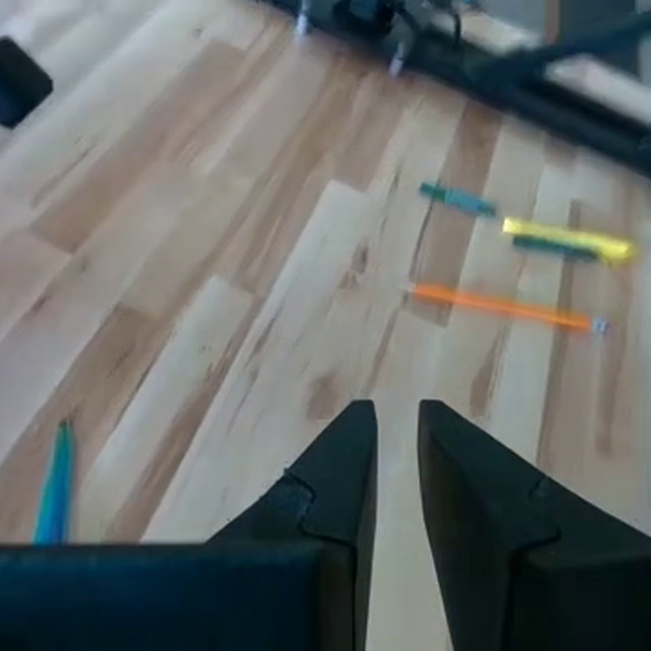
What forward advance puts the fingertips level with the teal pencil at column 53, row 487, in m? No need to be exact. 0.18 metres
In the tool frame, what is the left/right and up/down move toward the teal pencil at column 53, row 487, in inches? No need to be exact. left: 7 inches, down: 5 inches
